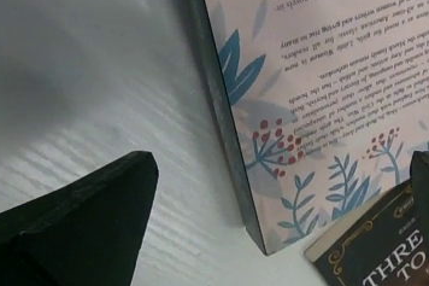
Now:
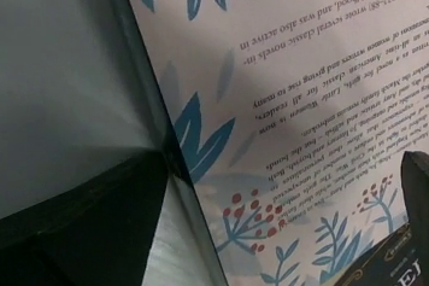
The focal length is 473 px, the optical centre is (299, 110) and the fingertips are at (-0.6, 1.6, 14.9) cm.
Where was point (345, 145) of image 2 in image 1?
[356, 93]
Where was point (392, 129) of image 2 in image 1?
[398, 85]
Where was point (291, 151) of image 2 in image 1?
[310, 90]
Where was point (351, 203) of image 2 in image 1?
[361, 148]
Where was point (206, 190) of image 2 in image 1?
[240, 112]
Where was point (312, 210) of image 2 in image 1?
[327, 147]
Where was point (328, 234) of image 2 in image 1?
[340, 173]
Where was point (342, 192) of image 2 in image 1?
[353, 136]
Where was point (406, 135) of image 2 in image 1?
[411, 93]
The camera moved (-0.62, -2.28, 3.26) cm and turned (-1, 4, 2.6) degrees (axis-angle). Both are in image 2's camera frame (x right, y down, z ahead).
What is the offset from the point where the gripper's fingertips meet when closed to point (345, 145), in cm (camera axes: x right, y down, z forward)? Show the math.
Match in image 1: (356, 93)
Lens distortion: small
Corrected for the turn = (356, 93) rotated by (1, -4, -2.6) degrees = (322, 83)
Shift in y = 83 − 145 = -62 px
Pixels from centre = 83 − 110 = -27 px
Depth = (focal length × move down − pixels from centre × move ahead) / shift = (473 × (-2.28) − (-27) × 3.26) / (-62) = (-1078.44 − (-88.02)) / (-62) = -990.42 / (-62) = 16.0 cm
Right of the camera = (x − centre x) × depth / focal length = (345 − 299) × 16.0 / 473 = 1.6 cm
Down from the camera = (y − centre y) × depth / focal length = (145 − 110) × 16.0 / 473 = 1.2 cm
Offset = (right, down, depth) − fingertips = (1.6, 1.2, 16.0) − (-0.6, 1.6, 14.9) = (2.2, -0.4, 1.1) cm
Would closing now pinch that exact spot? maybe
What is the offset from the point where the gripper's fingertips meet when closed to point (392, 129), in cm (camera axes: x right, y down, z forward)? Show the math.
Match in image 1: (398, 85)
Lens distortion: small
Corrected for the turn = (398, 85) rotated by (1, -4, -2.6) degrees = (363, 73)
Shift in y = 73 − 129 = -56 px
Pixels from centre = 73 − 110 = -37 px
Depth = (focal length × move down − pixels from centre × move ahead) / shift = (473 × (-2.28) − (-37) × 3.26) / (-56) = (-1078.44 − (-120.62)) / (-56) = -957.82 / (-56) = 17.1 cm
Right of the camera = (x − centre x) × depth / focal length = (392 − 299) × 17.1 / 473 = 3.4 cm
Down from the camera = (y − centre y) × depth / focal length = (129 − 110) × 17.1 / 473 = 0.7 cm
Offset = (right, down, depth) − fingertips = (3.4, 0.7, 17.1) − (-0.6, 1.6, 14.9) = (4.0, -0.9, 2.2) cm
Would closing now pinch that exact spot? no
